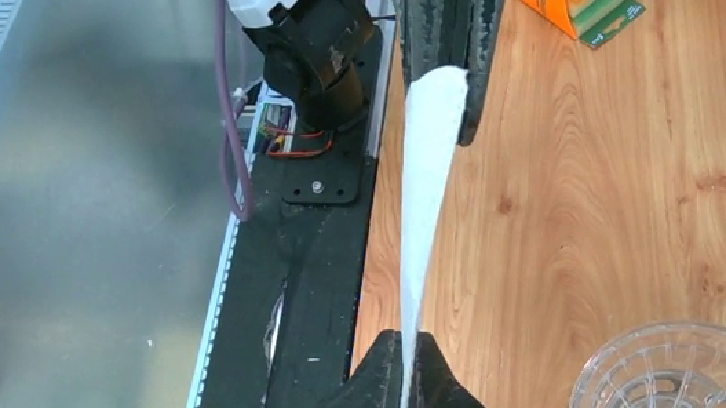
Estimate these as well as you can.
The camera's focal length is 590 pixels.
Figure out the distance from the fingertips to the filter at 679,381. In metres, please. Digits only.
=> 0.211
